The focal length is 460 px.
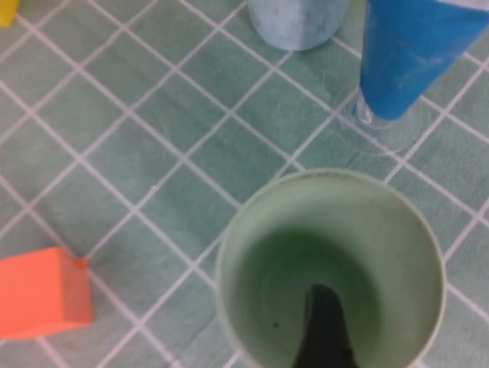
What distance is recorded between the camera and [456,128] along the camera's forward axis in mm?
282

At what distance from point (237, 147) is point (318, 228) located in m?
0.085

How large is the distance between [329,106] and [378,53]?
0.272ft

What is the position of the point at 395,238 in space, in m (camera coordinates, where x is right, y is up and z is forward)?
(0.065, -0.020, 0.193)

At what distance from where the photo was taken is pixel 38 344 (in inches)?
9.81

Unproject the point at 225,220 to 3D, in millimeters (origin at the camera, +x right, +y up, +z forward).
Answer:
(-8, -18, 268)

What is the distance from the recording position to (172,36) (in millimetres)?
314

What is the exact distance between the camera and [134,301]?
254 millimetres

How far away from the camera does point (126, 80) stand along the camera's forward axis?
304 millimetres

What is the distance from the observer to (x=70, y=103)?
0.300 m

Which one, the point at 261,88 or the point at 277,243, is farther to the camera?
the point at 261,88

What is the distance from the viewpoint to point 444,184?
270 mm

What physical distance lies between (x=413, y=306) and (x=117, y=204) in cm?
17.3

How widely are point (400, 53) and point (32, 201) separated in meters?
0.218

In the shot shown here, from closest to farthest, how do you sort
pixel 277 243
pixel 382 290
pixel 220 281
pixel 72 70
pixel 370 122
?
pixel 220 281 → pixel 382 290 → pixel 277 243 → pixel 370 122 → pixel 72 70

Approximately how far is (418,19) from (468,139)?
5.28 inches

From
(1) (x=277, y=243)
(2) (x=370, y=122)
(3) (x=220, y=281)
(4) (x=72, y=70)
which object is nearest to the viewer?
(3) (x=220, y=281)

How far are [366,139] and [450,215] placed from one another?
2.52 inches

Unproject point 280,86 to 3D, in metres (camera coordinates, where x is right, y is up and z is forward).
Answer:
(0.027, 0.067, 0.298)

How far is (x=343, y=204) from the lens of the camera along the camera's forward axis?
20.2 cm

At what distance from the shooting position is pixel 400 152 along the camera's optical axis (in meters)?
0.278

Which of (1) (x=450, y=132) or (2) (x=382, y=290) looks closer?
(2) (x=382, y=290)

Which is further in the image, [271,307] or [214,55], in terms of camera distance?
[214,55]
